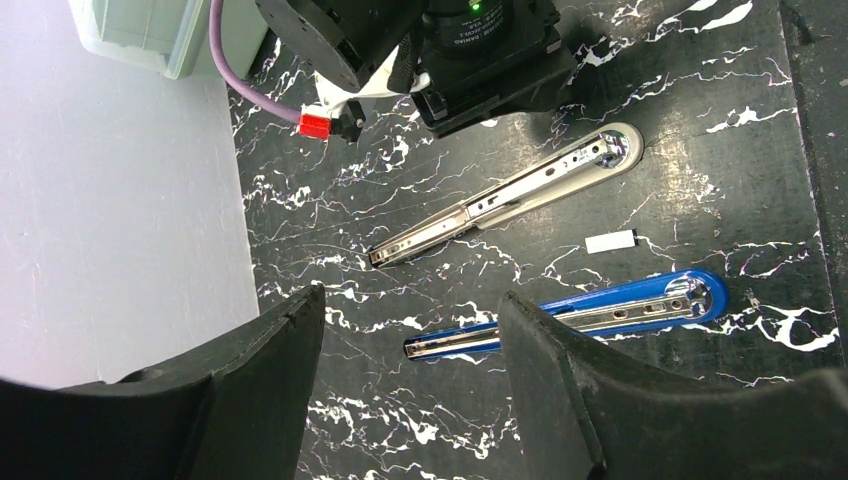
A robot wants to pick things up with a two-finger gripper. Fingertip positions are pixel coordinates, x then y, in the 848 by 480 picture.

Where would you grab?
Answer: [[626, 274], [645, 332]]

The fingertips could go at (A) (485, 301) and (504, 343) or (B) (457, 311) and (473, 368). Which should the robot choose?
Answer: B

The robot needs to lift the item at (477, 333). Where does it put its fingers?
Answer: [[439, 310], [454, 373]]

